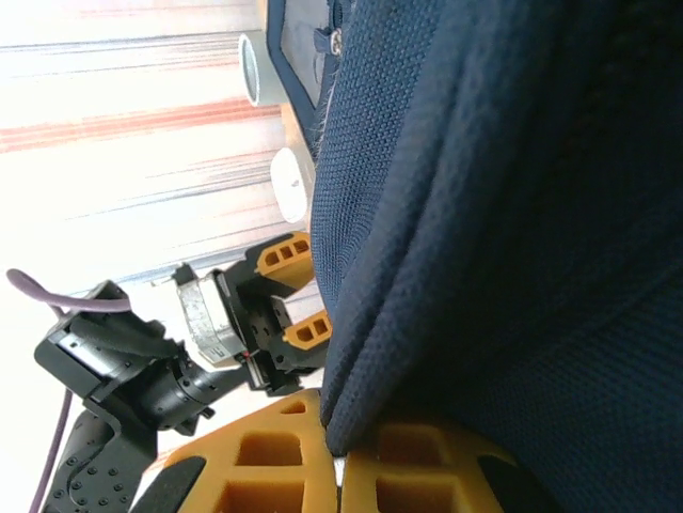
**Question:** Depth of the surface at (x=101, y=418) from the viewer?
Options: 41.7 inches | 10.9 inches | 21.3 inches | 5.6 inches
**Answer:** 10.9 inches

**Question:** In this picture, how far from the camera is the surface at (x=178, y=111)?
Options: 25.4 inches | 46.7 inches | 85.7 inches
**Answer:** 25.4 inches

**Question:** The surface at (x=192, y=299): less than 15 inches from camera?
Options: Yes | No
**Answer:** Yes

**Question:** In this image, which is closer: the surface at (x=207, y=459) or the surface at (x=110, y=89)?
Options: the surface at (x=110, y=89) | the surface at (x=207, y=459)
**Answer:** the surface at (x=207, y=459)

